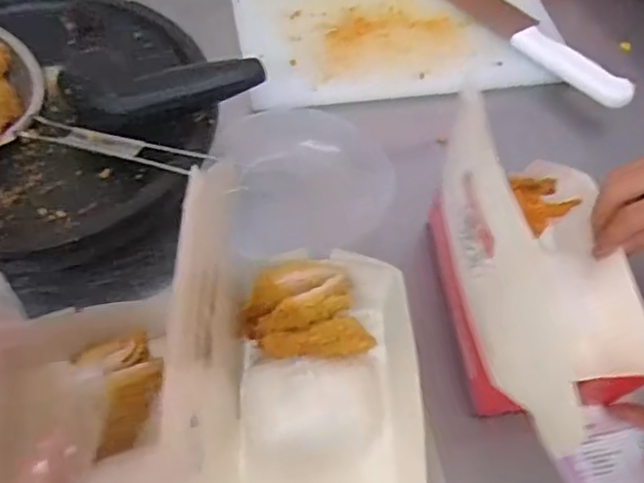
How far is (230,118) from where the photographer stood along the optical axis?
55.0cm

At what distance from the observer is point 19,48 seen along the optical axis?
1.752 feet

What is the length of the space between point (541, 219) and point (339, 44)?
27.8 centimetres

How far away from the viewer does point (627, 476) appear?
0.427 m

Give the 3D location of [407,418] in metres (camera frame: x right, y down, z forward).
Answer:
(0.059, 0.124, 0.434)

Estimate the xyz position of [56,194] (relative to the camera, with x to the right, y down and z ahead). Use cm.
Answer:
(-20.6, -3.7, 48.0)

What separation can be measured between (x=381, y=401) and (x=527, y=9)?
47.7 cm

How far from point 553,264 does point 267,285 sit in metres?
0.218

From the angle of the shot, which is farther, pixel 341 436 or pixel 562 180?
pixel 562 180

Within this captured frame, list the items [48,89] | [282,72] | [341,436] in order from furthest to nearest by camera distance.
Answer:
[282,72]
[48,89]
[341,436]

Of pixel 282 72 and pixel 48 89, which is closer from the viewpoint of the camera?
pixel 48 89

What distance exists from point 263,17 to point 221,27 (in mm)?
45

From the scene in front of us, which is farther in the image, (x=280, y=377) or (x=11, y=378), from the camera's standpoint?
(x=280, y=377)

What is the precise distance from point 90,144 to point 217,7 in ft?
0.795

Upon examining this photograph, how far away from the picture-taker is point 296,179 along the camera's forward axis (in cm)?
50.7

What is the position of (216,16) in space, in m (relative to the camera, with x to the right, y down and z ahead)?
(-0.110, -0.234, 0.647)

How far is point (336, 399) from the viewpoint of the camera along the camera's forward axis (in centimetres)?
43.2

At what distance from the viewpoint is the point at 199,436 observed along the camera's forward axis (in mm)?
328

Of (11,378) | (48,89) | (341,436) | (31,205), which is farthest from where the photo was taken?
(48,89)

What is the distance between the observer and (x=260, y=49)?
2.035 ft

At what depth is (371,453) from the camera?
1.390ft

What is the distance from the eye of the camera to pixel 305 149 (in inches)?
20.64

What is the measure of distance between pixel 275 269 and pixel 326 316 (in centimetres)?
5.0
